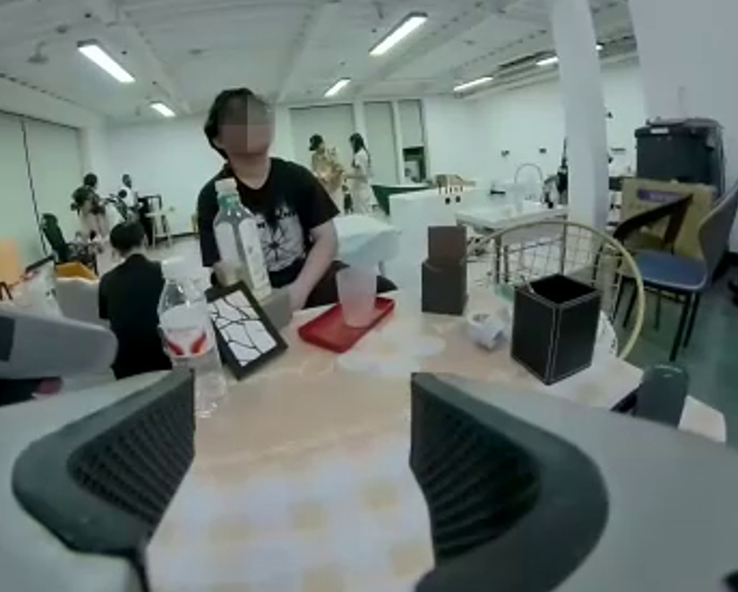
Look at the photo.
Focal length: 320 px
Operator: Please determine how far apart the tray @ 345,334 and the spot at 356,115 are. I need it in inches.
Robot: 196.3 inches.
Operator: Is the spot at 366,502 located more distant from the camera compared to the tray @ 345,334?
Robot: No.
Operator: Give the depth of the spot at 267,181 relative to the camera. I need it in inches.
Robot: 38.6 inches.
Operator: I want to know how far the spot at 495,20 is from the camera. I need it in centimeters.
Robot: 291.3 centimeters.
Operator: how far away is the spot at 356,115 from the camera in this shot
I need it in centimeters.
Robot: 465.2 centimeters.
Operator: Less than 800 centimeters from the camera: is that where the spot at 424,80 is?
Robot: Yes.
